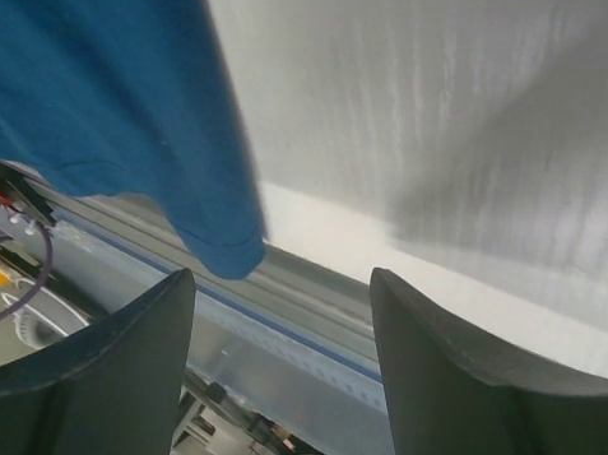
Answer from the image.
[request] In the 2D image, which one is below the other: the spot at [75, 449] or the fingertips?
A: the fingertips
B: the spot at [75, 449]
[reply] B
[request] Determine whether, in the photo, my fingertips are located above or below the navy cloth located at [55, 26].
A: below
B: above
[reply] A
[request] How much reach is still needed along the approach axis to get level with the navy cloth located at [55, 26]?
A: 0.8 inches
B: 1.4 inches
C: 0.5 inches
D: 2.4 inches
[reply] D
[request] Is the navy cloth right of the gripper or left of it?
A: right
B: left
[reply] B
